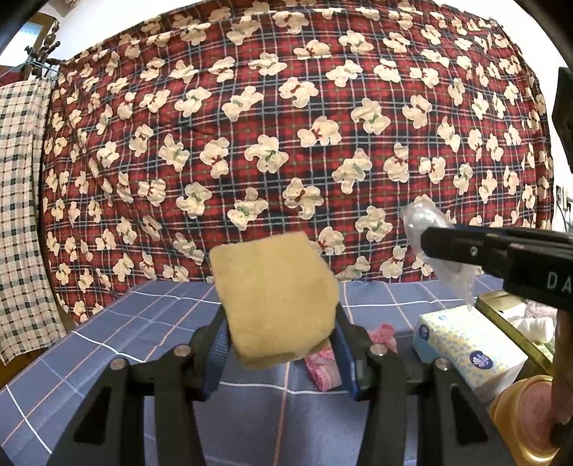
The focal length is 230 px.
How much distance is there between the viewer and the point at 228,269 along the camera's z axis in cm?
10.6

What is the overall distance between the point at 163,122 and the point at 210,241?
27.4 centimetres

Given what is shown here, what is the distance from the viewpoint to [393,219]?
0.411 metres

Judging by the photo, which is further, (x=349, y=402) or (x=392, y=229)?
(x=392, y=229)

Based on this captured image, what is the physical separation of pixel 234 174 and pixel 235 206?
2.39 inches

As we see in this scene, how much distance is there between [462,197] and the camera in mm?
400

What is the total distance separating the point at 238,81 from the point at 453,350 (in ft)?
1.746

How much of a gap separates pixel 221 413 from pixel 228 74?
1.778 feet

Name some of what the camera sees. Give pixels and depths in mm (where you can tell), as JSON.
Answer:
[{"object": "blue checked tablecloth", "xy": [101, 348], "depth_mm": 209}, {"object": "yellow sponge", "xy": [274, 300], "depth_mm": 99}, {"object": "tissue pack", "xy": [469, 352]}, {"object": "gold tin", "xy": [510, 311]}, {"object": "clear plastic bag", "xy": [421, 222]}]

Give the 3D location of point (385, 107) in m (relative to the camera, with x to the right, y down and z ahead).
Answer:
(0.188, -0.242, 0.357)

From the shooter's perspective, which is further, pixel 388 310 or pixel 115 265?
pixel 115 265

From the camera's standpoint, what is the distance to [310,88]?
36.3 cm

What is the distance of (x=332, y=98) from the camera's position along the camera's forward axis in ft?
1.183

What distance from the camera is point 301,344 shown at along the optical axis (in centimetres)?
8.9

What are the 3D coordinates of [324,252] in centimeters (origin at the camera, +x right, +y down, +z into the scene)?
(7.2, 3.7, 43.3)

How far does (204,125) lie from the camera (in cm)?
38.0

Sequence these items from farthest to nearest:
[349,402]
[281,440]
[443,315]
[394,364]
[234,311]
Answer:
[443,315] > [349,402] > [281,440] > [234,311] > [394,364]

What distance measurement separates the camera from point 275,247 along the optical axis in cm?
12.2
